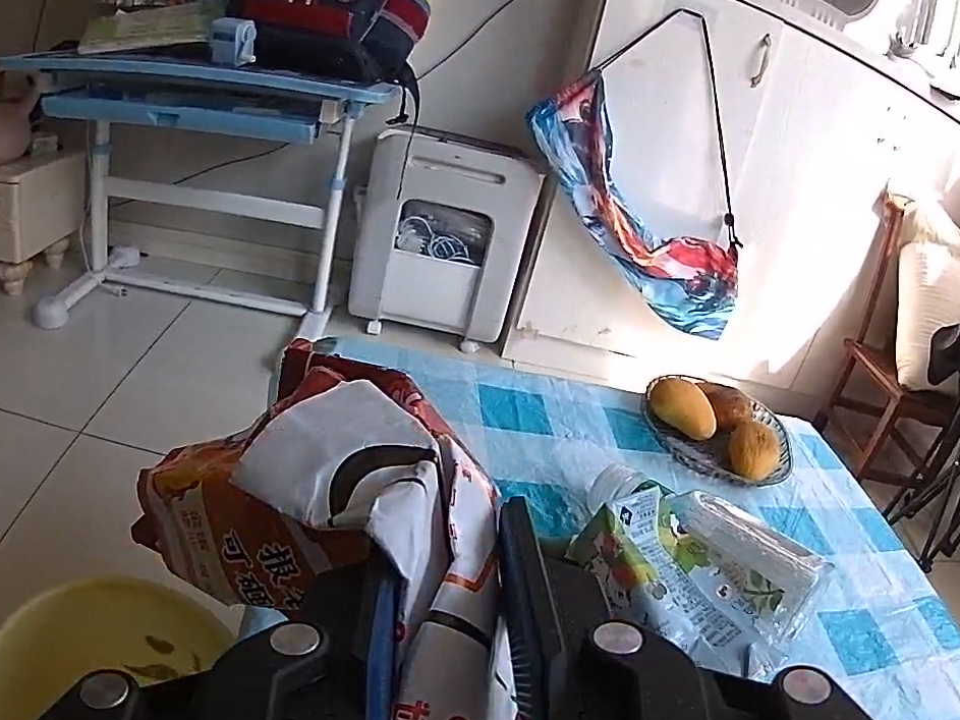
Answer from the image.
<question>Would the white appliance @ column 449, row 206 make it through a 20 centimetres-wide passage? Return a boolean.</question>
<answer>false</answer>
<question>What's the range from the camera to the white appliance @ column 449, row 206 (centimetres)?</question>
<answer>~129.5 centimetres</answer>
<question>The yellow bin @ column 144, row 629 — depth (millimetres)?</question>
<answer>~475 millimetres</answer>
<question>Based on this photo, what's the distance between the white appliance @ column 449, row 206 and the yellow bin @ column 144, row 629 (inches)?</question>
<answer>~40.6 inches</answer>
